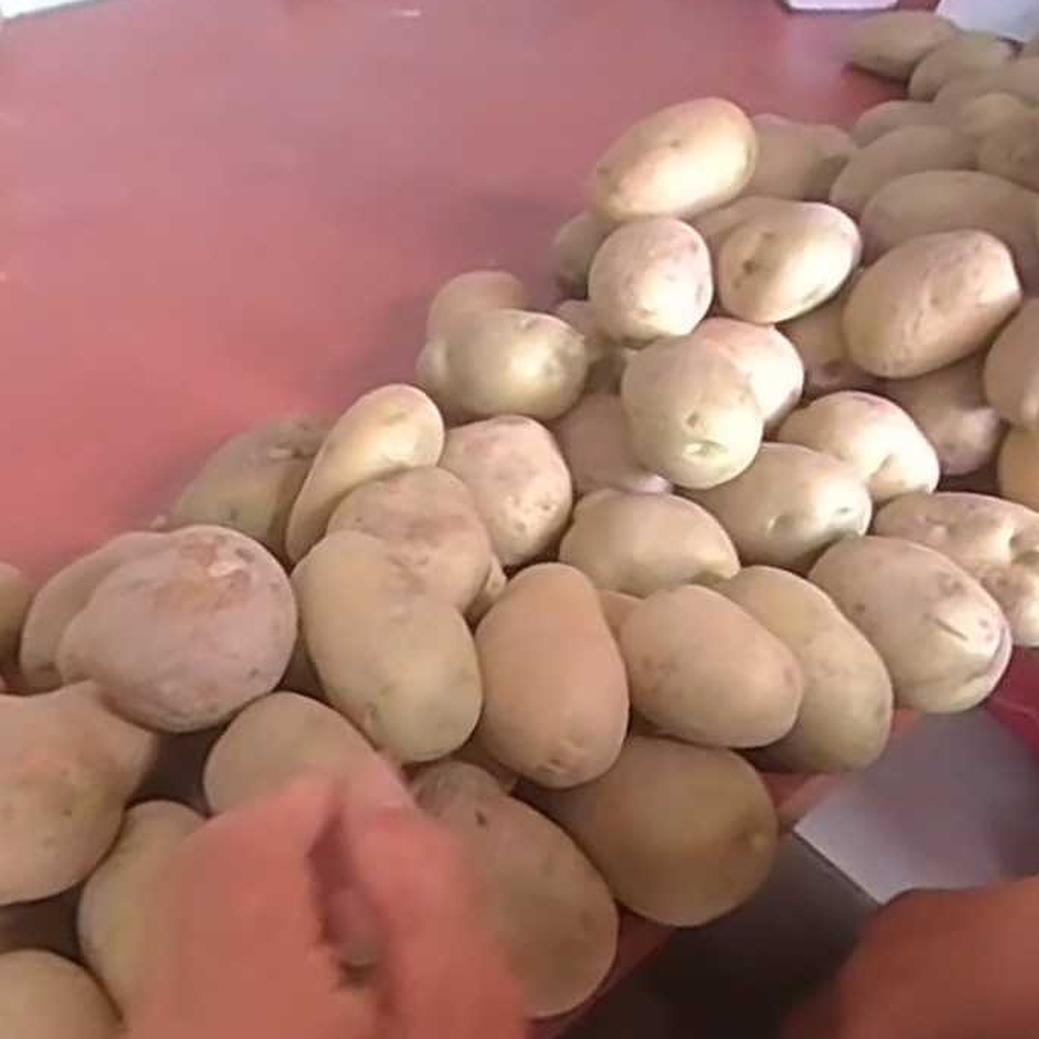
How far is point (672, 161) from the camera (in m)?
0.512
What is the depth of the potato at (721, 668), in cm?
35.3
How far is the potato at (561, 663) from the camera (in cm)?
35.0
